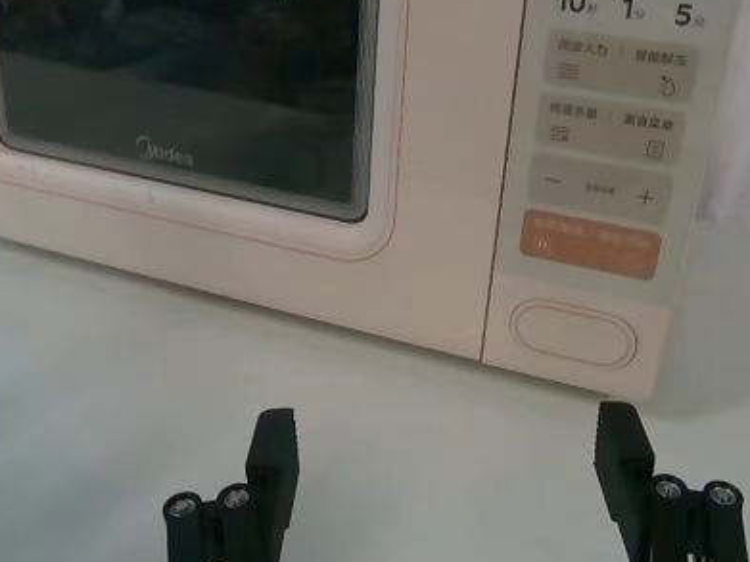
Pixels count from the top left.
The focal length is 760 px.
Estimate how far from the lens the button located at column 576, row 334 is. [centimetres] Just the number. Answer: 34.6
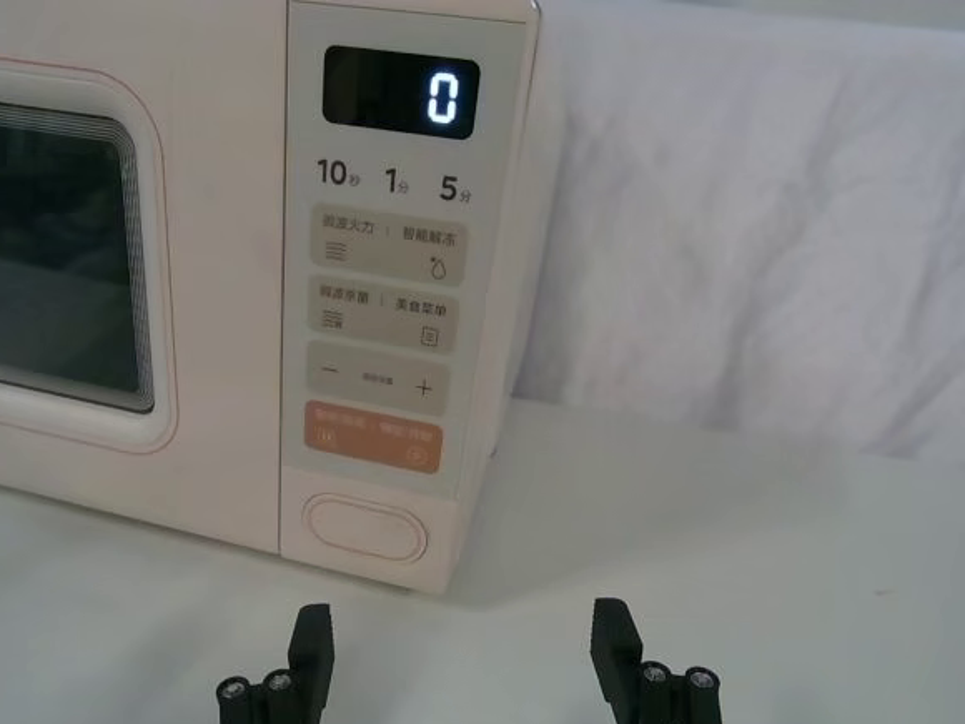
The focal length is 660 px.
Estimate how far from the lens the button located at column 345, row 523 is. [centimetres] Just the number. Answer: 29.3
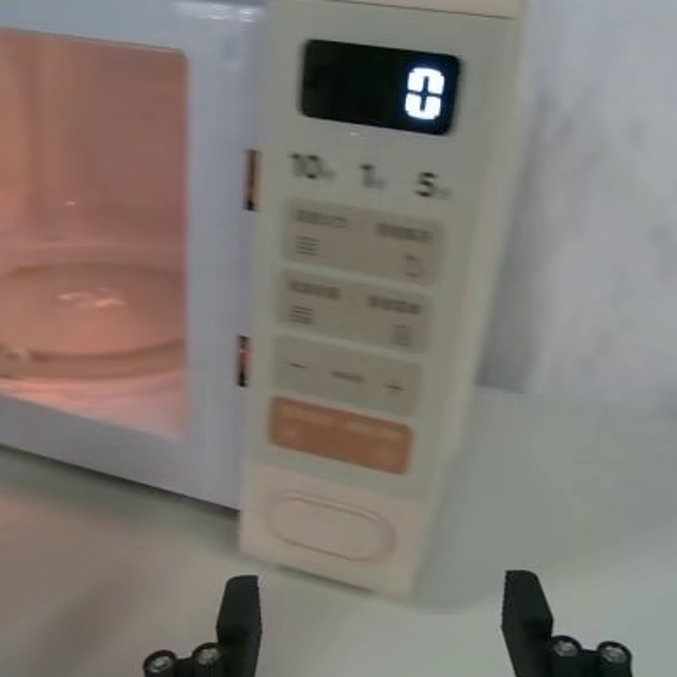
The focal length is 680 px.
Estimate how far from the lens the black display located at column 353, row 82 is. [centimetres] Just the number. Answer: 21.9
